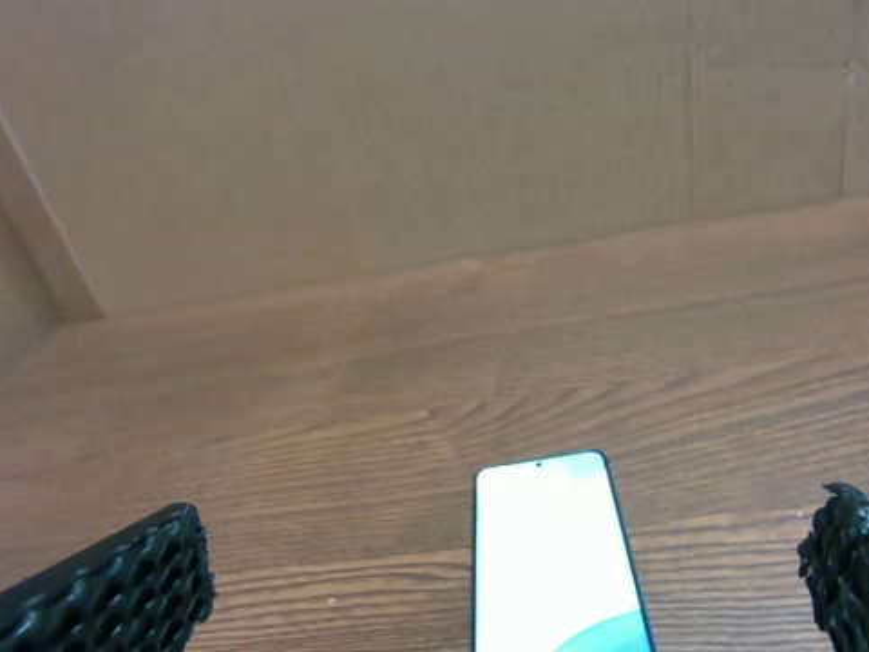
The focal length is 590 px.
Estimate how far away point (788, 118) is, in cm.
55.4
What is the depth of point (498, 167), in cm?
58.3
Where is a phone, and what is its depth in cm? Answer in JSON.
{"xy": [556, 585], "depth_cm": 26.4}
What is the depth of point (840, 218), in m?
0.546
